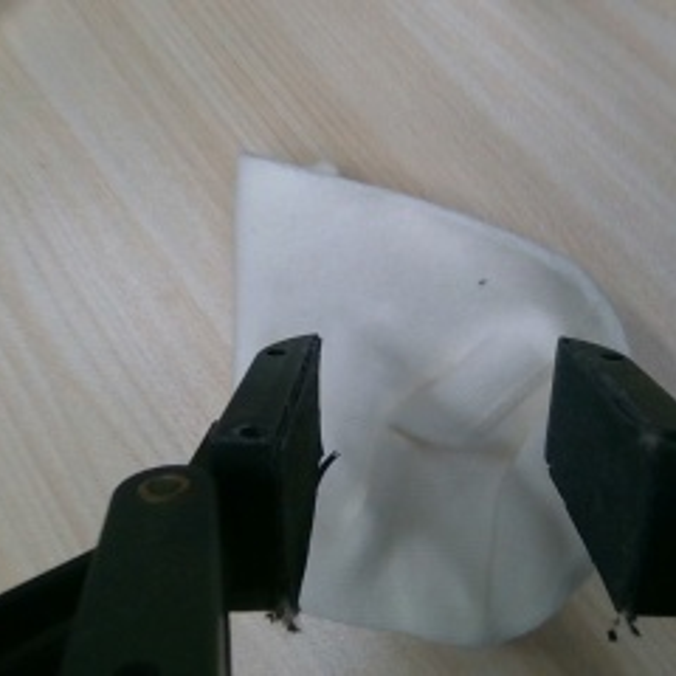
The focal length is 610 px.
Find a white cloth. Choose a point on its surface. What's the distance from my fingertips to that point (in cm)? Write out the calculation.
Where the fingertips would meet: at (425, 373), depth ~ 11.2 cm
White cloth: at (437, 302), depth ~ 11.7 cm
Ahead = object depth - fingertip depth = 11.7 - 11.2 = 0.5 cm
Right of the fingertips ~ 0.3 cm
Down from the fingertips ~ -1.3 cm
Total distance = sqrt(ahead**2 + right**2 + down**2) = sqrt(0.5**2 + 0.3**2 + (-1.3)**2) = 1.4 cm
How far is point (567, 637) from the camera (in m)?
0.126
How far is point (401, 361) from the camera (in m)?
0.121
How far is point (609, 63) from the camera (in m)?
0.139
